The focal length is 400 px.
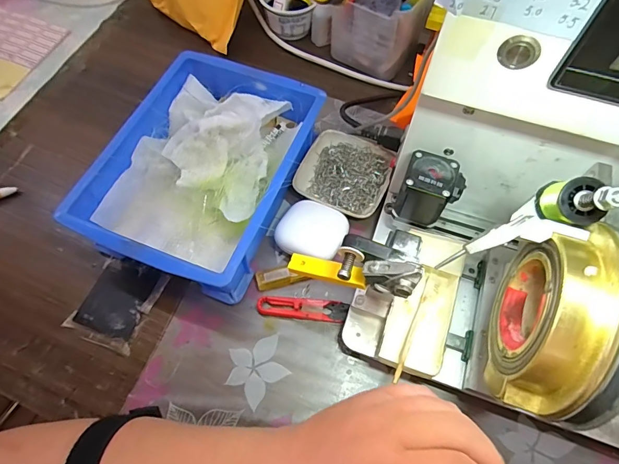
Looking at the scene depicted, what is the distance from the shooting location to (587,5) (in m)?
0.192

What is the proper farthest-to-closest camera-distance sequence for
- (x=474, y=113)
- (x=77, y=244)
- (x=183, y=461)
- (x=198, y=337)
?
(x=77, y=244), (x=198, y=337), (x=474, y=113), (x=183, y=461)

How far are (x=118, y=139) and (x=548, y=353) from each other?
0.402 m

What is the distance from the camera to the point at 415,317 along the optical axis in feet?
1.210

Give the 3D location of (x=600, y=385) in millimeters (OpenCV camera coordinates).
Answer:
(141, 74, 194)

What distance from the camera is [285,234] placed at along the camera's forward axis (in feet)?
1.342

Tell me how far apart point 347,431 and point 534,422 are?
0.246 m

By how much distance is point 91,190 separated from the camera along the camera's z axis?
1.275ft

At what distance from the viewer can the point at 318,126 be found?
511mm

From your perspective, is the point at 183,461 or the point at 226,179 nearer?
the point at 183,461

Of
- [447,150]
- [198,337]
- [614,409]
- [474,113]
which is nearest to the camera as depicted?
[614,409]

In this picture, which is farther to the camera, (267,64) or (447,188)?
(267,64)

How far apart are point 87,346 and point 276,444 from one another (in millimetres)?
252

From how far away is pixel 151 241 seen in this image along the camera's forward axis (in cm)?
41.3

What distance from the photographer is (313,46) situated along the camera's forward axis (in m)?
0.585

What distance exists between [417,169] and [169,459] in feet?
0.903

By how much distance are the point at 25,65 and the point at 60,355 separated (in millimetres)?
418

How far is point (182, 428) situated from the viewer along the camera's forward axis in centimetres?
25.0

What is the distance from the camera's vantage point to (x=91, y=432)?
244 mm

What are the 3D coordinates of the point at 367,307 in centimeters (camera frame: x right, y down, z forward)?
(5.3, 7.0, 37.1)

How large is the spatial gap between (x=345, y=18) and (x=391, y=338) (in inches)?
15.40

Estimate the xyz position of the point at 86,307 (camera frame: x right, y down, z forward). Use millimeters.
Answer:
(-222, 75, 400)

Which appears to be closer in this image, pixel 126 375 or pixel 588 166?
pixel 588 166
